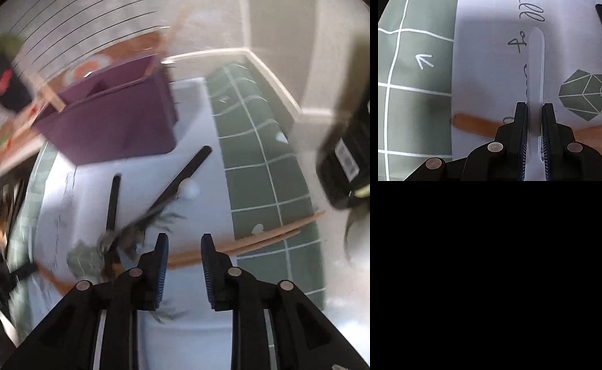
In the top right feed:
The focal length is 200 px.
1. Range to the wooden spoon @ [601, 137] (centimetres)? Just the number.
14.2
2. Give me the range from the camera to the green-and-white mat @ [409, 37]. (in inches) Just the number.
5.8
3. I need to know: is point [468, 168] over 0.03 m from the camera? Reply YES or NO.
YES
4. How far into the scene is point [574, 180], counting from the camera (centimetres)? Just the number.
6.9
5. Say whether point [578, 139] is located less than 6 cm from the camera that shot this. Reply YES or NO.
NO
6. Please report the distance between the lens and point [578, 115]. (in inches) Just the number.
6.4
